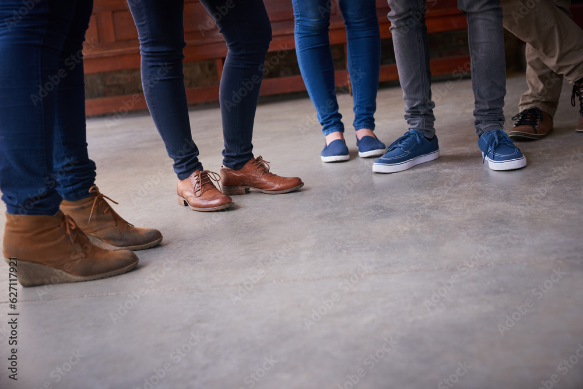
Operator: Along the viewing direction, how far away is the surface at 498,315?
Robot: 1.32 meters
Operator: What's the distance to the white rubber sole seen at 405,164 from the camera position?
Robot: 2.15 meters
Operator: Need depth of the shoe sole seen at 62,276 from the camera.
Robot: 1.57 meters
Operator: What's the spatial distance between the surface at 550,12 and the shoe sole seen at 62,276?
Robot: 1.62 meters
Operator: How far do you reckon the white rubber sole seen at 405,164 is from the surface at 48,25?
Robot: 1.05 meters
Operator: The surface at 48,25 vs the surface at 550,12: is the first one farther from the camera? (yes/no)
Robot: No
